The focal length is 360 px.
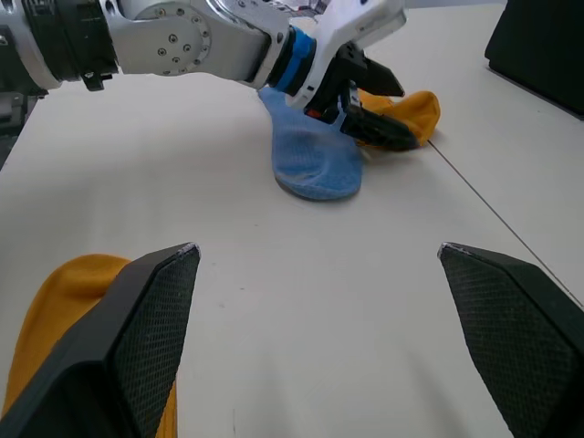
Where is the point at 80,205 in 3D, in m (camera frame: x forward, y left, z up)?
(0.273, 0.162, 0.009)

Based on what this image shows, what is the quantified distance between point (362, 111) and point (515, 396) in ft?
0.82

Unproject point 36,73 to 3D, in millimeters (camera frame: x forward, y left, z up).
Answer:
(224, 161, 92)

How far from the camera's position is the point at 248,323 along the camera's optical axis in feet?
0.68

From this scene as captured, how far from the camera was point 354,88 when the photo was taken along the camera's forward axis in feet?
0.94

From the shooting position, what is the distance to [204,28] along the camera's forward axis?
238 millimetres

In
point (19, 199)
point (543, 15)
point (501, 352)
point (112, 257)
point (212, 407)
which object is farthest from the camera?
point (543, 15)

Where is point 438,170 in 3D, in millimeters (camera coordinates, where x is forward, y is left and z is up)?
(313, -129, 42)

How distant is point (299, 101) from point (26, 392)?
10.79 inches

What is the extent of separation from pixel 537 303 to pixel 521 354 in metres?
0.01

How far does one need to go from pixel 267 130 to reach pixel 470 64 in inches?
12.64

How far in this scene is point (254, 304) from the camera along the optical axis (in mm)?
216

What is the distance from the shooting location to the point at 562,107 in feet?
1.35

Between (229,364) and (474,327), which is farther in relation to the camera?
(229,364)

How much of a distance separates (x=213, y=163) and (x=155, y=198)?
0.195ft

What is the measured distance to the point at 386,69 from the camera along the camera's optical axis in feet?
1.01

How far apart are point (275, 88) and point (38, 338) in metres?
0.23

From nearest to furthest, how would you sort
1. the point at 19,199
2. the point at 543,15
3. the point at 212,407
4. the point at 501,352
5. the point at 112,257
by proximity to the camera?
1. the point at 501,352
2. the point at 212,407
3. the point at 112,257
4. the point at 19,199
5. the point at 543,15

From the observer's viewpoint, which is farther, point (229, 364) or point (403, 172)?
point (403, 172)

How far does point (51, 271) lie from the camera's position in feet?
0.75

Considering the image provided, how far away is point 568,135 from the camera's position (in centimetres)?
36.3

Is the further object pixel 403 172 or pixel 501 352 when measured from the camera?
pixel 403 172

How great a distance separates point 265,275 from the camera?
23.1cm
